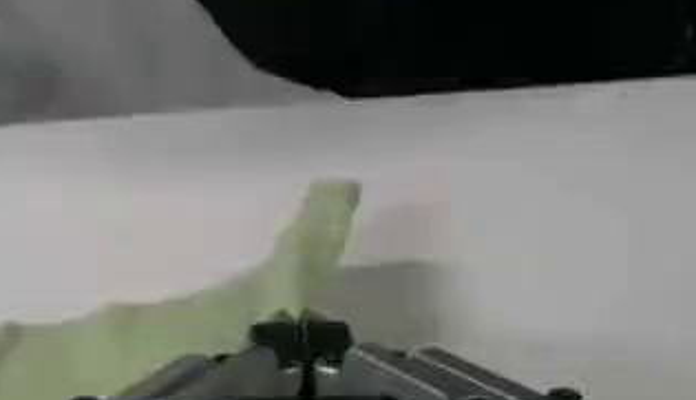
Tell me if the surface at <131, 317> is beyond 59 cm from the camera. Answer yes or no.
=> No.
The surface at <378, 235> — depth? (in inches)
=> 12.4 in.
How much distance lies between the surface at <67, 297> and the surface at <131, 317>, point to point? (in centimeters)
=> 3.6 cm.
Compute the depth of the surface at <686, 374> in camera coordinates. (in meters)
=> 0.245 m.
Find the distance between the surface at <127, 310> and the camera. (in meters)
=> 0.288 m.
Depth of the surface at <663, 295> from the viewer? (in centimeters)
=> 27.4 cm.
